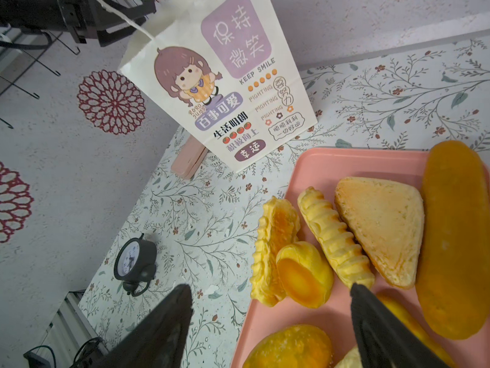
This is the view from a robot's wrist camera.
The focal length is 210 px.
If this photo were flipped left to right, which half would the triangular toast appear in, left or right?
A: right B: left
=> B
If a gripper meant to grasp the leftmost of the round tart or the triangular toast in the image slipped onto the other one, which did it end up grasping?
A: the triangular toast B: the round tart
=> A
To push the long smooth loaf off the nearer of the photo's left and right edges, which side of it do I poke, left or right?
A: left B: right
=> A
